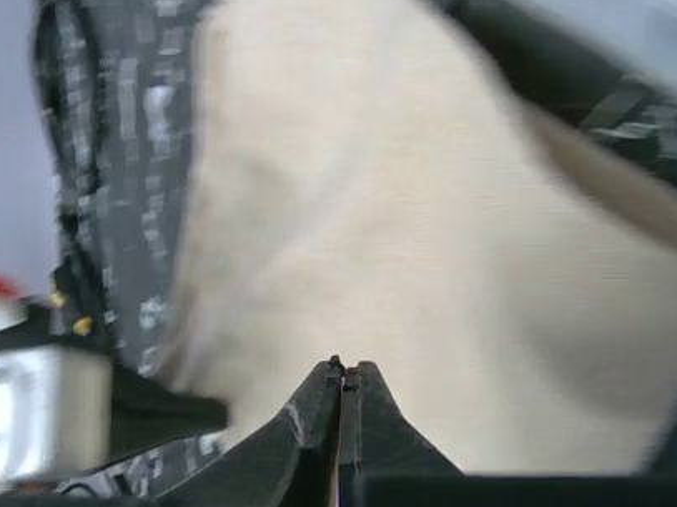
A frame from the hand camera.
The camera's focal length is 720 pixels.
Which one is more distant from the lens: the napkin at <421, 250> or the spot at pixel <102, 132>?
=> I'd go with the spot at pixel <102, 132>.
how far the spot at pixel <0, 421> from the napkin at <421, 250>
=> Close to 14.0 cm.
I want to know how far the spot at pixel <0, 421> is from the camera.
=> Looks like 22.6 cm.
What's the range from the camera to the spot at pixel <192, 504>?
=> Close to 7.5 cm.
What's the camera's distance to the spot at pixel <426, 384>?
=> Roughly 22.6 cm from the viewpoint.
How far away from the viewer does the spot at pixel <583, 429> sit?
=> It's roughly 17.6 cm from the lens.
